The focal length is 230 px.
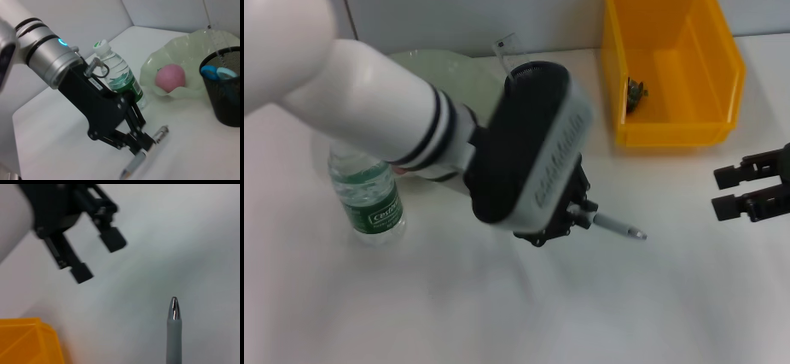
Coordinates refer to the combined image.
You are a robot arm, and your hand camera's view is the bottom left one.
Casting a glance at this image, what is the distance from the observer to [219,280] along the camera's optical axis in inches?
11.36

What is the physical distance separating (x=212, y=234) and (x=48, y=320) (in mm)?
308

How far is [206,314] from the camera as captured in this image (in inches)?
11.14

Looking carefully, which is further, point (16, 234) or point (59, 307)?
point (16, 234)

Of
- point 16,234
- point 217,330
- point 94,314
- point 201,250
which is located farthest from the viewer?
point 16,234

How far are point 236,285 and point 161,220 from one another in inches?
5.92

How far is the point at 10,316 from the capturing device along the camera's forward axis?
0.483 meters

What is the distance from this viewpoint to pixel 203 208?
332 millimetres

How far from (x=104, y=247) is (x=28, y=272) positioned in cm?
20.0

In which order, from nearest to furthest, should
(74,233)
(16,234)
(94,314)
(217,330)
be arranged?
1. (217,330)
2. (94,314)
3. (74,233)
4. (16,234)

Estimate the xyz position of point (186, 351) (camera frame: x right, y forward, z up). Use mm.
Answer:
(84, 280, -93)

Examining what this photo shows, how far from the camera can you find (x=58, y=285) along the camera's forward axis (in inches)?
17.25

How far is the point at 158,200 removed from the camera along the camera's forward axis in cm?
38.0

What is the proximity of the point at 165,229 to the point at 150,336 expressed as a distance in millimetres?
163

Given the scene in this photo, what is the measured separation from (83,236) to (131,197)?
119 millimetres

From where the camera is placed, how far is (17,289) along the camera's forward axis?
0.503 m

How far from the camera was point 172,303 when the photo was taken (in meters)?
0.303

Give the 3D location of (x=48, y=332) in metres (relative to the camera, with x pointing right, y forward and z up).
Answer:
(-0.109, 0.365, -0.092)

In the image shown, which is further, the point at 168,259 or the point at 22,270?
the point at 22,270

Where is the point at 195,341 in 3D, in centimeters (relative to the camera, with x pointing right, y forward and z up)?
(9.4, 27.8, -8.1)

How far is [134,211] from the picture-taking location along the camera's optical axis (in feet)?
1.311

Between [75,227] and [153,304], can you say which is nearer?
[153,304]

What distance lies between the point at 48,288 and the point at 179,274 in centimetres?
25.9
